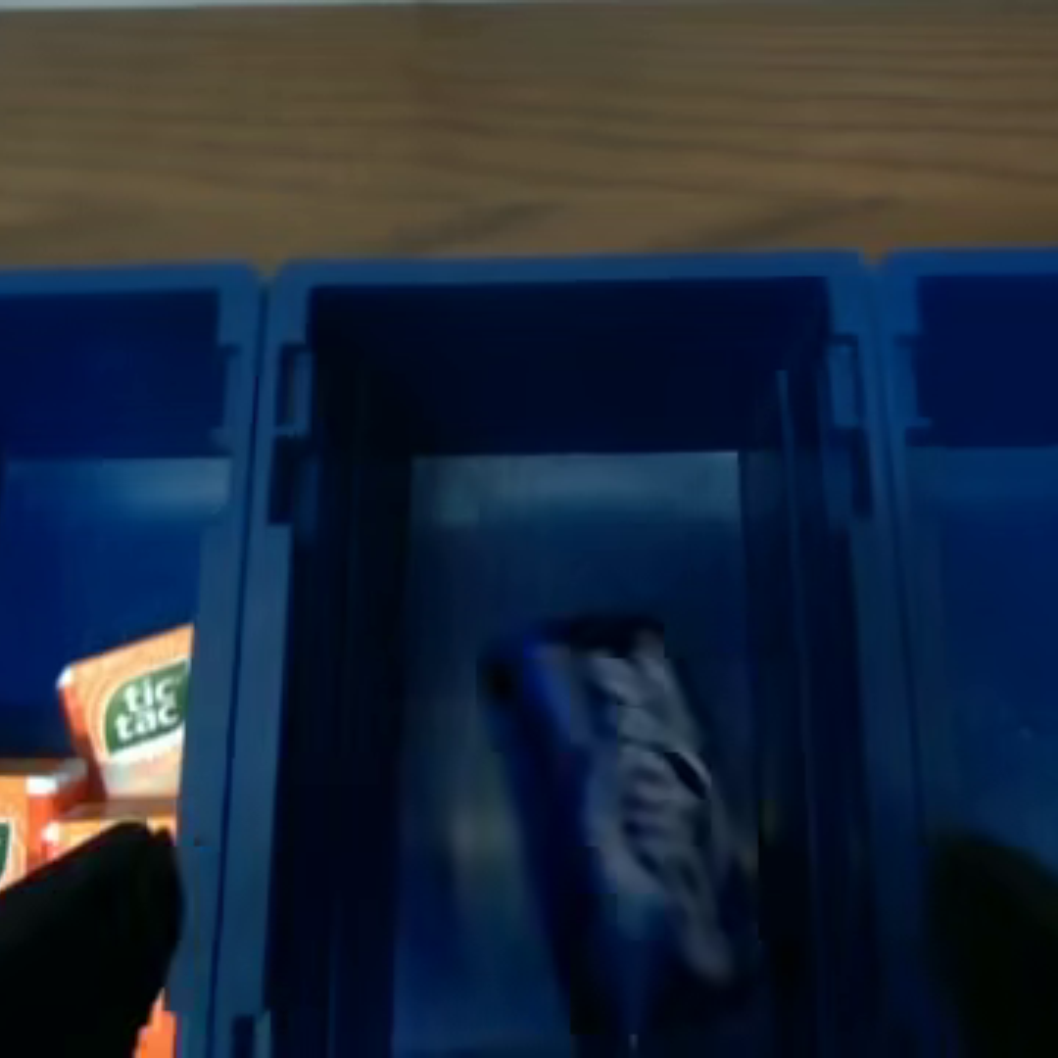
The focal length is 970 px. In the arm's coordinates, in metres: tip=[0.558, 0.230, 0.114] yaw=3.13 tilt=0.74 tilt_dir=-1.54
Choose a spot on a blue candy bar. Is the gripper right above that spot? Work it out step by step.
Blue candy bar: pixel (627, 794)
Where the gripper would land: (584, 811)
Offset right in the image ≈ 0.007 m
Offset up in the image ≈ 0.003 m
Image right, in the arm's axes = (cos(yaw), sin(yaw)) = (cos(3.13), sin(3.13)) = (-1.000, 0.012)
Image up, in the arm's axes = (-sin(yaw), cos(yaw)) = (-0.012, -1.000)
Move = offset right × image right + offset up × image up = 0.007 × (-1.000, 0.012) + 0.003 × (-0.012, -1.000) = (-0.007, -0.003) m
New position = tip + move = (0.558, 0.230) + (-0.007, -0.003) = (0.551, 0.227) m
Distance to move = √((-0.007)² + (-0.003)²) = 0.008 m
Lined up (within 0.02 m)? 0.008 < 0.02, so yes
